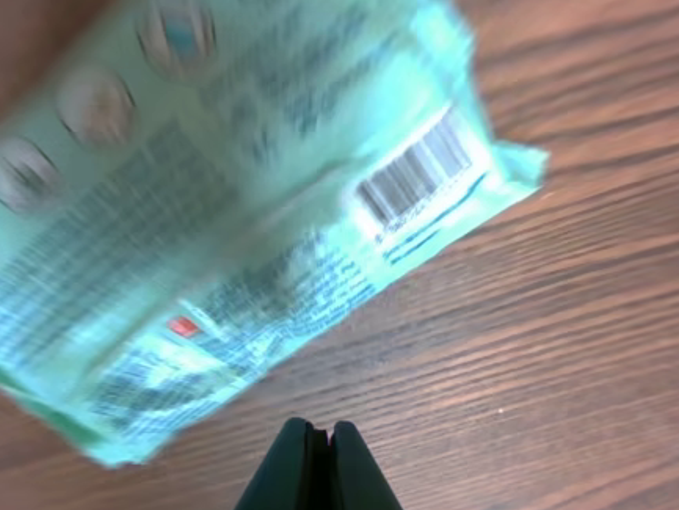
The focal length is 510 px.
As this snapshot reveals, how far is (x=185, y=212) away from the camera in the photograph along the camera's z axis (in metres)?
0.107

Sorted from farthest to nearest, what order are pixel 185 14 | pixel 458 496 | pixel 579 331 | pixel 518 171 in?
pixel 458 496, pixel 579 331, pixel 518 171, pixel 185 14

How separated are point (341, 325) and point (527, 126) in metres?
0.069

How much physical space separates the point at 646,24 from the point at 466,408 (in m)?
0.113

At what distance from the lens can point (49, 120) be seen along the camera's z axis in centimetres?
10.3

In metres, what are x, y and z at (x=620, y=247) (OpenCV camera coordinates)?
(0.076, -0.002, 0.141)

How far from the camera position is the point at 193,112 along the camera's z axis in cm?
10.1

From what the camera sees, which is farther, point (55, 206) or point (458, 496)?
point (458, 496)

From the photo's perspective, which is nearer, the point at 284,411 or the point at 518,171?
the point at 518,171

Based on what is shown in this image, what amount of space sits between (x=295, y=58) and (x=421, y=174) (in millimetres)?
33

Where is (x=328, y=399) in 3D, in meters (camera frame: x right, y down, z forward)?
(-0.003, 0.043, 0.153)

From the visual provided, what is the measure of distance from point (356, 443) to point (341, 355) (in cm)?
6.5

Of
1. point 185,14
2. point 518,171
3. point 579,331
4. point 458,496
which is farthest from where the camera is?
point 458,496

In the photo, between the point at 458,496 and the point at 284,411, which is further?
the point at 458,496

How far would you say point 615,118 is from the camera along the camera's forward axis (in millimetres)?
124

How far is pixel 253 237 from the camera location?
0.108m

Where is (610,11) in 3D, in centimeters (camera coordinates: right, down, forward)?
(5.8, -5.3, 11.3)

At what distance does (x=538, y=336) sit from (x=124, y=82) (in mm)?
128

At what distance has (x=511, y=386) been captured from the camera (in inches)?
6.28

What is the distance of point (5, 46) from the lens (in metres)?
0.100

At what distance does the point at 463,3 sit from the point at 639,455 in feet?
0.542

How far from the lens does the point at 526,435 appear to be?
0.559ft

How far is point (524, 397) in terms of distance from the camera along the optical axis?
6.39 inches
